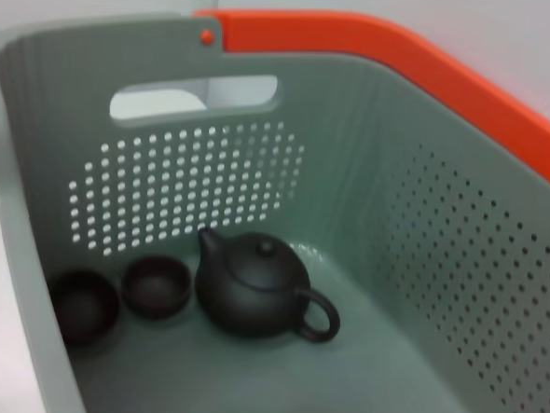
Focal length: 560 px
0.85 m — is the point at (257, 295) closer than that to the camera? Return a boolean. True
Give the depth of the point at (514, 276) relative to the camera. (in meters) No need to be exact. 0.32
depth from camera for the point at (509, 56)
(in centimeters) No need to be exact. 32
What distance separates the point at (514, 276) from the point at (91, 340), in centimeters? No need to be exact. 26
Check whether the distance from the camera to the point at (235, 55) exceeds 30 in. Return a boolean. False
